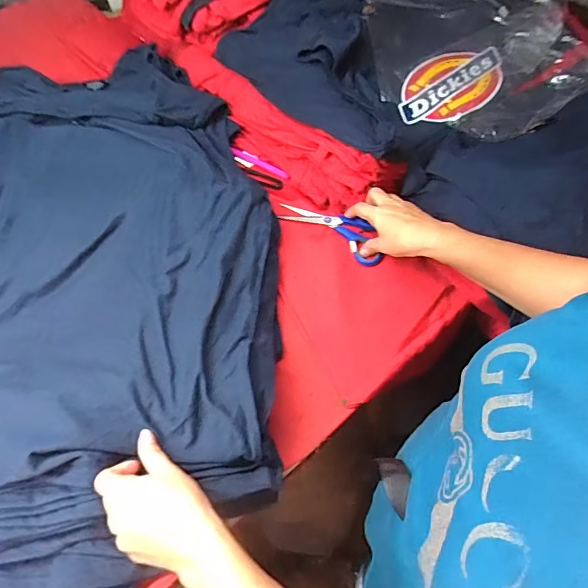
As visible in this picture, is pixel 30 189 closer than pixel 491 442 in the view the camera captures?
No

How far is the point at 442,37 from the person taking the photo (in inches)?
30.04

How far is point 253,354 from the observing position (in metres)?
0.501

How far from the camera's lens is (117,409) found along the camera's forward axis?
451mm

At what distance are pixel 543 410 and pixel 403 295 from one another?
33.9cm

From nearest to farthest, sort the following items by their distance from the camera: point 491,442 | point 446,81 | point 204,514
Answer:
point 491,442 → point 204,514 → point 446,81

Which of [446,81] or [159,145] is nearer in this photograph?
[159,145]

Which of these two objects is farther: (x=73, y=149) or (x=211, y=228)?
(x=73, y=149)

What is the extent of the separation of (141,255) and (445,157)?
0.451m

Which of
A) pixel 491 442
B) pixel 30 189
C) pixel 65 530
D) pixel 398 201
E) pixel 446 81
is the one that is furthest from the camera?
pixel 446 81

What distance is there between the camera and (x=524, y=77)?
0.693 metres

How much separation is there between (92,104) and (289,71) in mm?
313

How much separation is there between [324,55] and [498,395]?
1.852ft

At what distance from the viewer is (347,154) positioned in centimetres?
58.3

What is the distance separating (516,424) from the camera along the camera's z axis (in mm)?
261

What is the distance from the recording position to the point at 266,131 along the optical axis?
699 mm

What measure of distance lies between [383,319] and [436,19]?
570mm

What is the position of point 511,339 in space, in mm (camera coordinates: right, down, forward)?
(156, 32, 308)

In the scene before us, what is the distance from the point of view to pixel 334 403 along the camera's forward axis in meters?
0.533

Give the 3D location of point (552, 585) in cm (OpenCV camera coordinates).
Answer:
(11.9, 13.4, 20.1)

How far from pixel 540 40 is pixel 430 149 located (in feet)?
1.097

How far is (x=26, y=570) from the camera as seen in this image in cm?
45.2

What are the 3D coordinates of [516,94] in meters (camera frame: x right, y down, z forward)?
(0.367, -0.329, 0.692)
